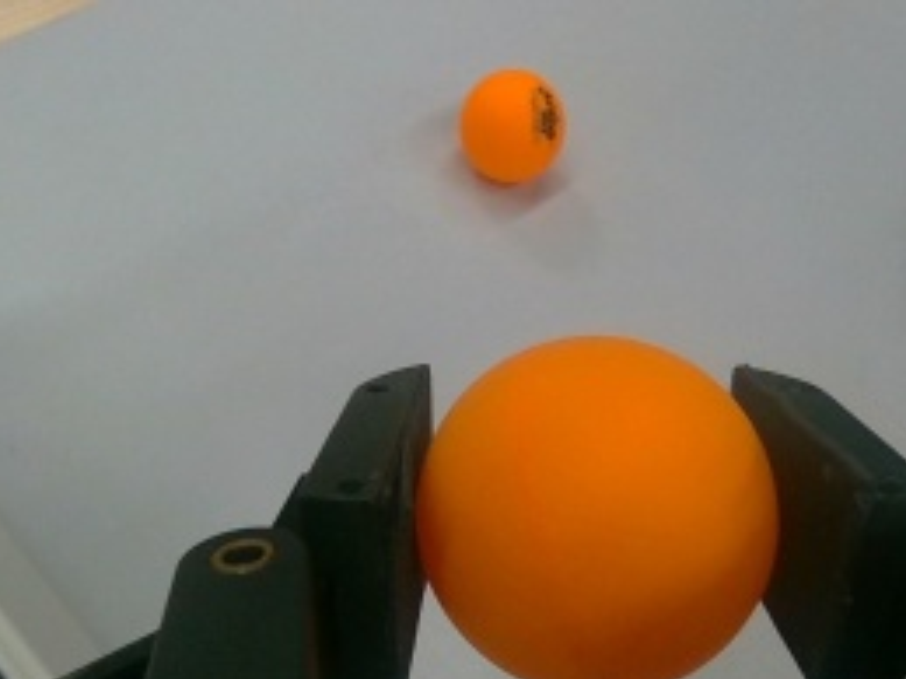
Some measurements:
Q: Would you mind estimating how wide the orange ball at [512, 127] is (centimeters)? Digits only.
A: 3.9
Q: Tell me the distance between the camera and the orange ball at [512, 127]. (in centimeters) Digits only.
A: 27.2
